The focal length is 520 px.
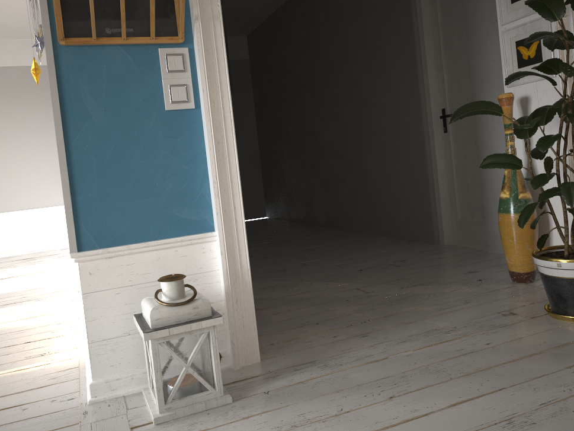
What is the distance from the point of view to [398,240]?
5.06 metres

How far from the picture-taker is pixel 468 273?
11.5ft

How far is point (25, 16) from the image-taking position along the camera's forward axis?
6276mm

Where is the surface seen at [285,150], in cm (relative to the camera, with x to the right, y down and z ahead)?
(-2, -94, 753)

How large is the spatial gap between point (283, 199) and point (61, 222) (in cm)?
324

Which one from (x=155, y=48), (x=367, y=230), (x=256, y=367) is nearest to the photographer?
(x=155, y=48)

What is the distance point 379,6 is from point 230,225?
3.49m

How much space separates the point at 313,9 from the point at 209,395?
524 cm

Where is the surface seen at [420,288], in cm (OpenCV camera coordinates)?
(82, 45, 327)

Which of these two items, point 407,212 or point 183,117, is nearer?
point 183,117

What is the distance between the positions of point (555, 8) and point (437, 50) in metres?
2.02

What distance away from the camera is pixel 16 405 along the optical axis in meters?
2.15

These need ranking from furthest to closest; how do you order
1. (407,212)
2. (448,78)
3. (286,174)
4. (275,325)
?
1. (286,174)
2. (407,212)
3. (448,78)
4. (275,325)

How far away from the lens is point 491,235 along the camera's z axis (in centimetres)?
415

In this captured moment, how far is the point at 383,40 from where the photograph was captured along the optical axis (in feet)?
16.1

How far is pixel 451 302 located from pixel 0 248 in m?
6.56

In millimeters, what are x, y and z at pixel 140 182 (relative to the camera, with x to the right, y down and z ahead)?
(-603, -136, 2140)

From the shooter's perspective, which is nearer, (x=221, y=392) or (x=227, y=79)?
(x=221, y=392)

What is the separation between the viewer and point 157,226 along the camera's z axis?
2.18m

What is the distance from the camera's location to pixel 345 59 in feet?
18.4

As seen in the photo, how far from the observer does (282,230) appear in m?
6.79

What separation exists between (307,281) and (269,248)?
173 cm

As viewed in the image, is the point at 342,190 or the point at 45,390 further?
the point at 342,190
